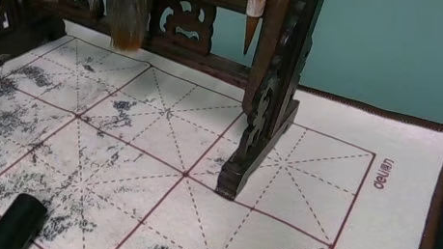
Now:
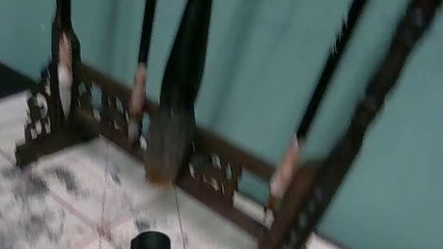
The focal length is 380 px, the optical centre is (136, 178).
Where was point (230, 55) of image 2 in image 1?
out of view
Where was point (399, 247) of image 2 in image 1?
[394, 89]
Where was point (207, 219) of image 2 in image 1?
[188, 90]
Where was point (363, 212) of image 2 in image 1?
[354, 59]
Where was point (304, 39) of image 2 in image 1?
out of view
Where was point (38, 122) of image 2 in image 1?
out of view
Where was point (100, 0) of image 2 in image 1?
out of view
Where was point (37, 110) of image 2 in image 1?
out of view
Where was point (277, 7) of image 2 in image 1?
out of view
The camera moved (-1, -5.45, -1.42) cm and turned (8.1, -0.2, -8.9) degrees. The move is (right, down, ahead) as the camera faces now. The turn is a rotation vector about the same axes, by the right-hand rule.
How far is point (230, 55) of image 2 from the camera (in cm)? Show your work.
Match in image 1: out of view, so can't triangulate
Depth: about 35.5 cm
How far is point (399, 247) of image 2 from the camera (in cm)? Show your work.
Match in image 1: (394, 89)
Lens distortion: small
With the camera's turn undone = (394, 89) rotated by (-8.1, 0.2, 8.9) degrees = (398, 184)
Parallax in y = 184 - 247 = -63 px
Pixels from centre = 184 - 178 = 6 px
Depth = (focal length * move down - pixels from centre * move ahead) / parallax = (380 * (-5.45) - 6 * (-1.42)) / (-63) = (-2071 - (-8.52)) / (-63) = -2062.48 / (-63) = 32.7 cm
